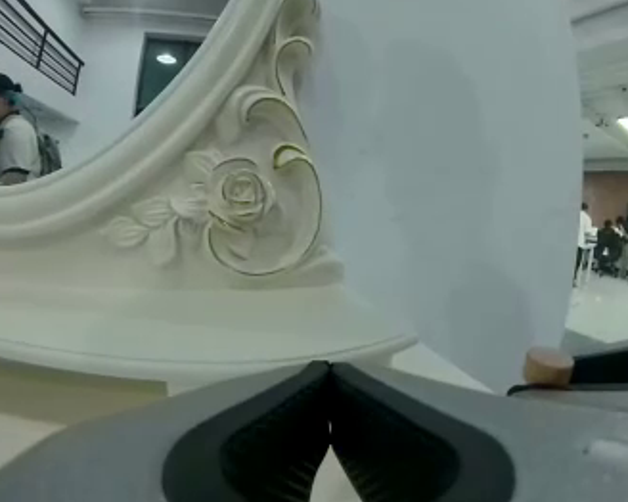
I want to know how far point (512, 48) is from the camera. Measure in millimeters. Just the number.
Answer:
402
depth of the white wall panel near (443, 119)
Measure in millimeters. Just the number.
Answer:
375
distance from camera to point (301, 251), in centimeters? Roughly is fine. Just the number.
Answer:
29
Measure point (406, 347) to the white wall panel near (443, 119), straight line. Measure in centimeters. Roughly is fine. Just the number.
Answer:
34
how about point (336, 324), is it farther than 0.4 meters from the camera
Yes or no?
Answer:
no
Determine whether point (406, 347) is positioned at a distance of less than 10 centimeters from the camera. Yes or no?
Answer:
no
